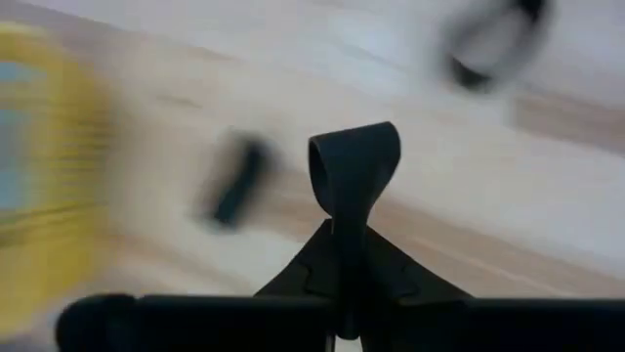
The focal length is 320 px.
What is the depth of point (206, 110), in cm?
18.4
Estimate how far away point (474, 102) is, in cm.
15.5
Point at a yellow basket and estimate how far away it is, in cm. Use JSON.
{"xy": [53, 107], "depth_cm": 16.6}
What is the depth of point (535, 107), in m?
0.150
